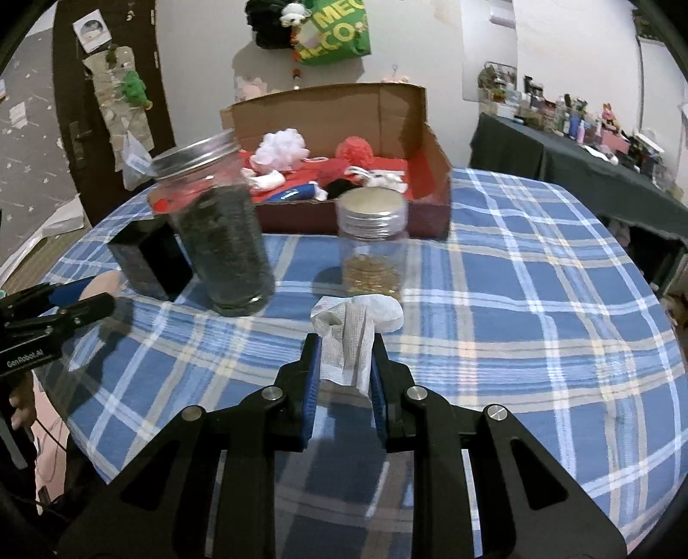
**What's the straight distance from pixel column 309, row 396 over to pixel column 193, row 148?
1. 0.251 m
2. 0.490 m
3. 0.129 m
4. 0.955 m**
3

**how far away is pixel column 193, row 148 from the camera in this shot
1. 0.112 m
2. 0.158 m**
1

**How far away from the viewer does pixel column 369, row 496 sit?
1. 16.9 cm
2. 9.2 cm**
2

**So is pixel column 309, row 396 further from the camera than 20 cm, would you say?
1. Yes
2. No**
2

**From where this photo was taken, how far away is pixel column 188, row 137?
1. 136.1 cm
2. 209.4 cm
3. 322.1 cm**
1

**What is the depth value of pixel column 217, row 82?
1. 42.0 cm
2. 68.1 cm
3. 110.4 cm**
3

